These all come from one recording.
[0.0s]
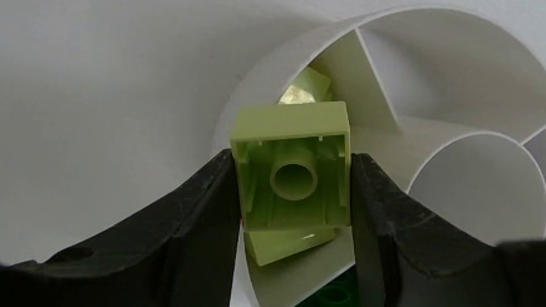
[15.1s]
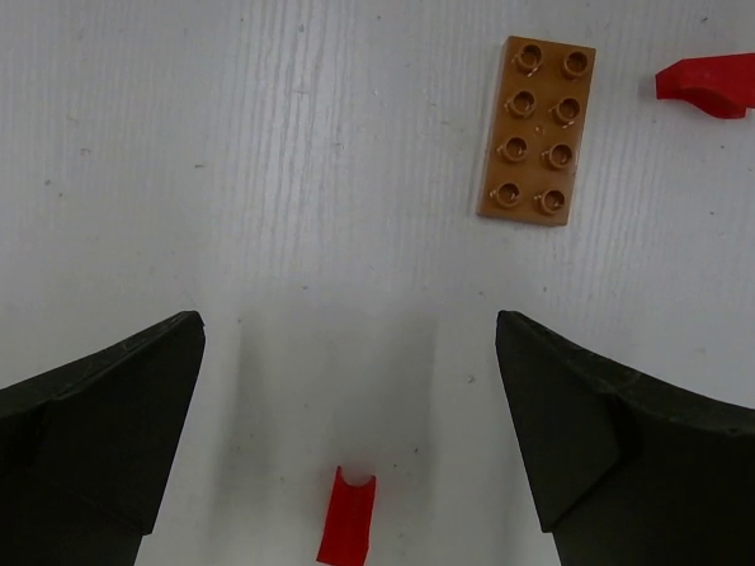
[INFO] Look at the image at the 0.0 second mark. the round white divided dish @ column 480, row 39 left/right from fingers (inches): 2.9 right
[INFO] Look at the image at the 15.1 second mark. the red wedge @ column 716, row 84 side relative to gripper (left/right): right
